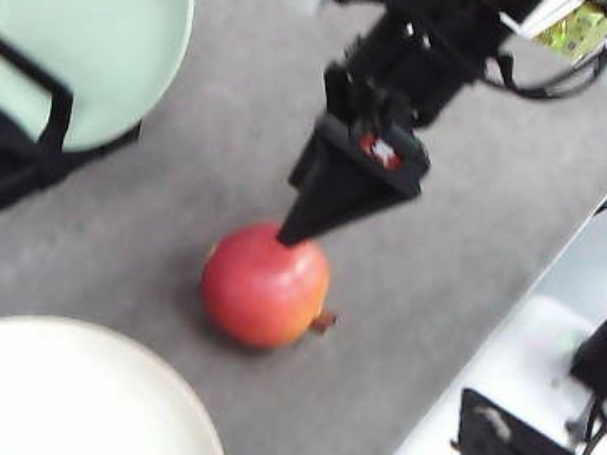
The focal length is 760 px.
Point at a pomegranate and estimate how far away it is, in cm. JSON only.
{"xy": [265, 287], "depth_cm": 46.3}
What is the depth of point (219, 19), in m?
0.773
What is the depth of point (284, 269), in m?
0.467
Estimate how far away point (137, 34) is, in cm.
55.5
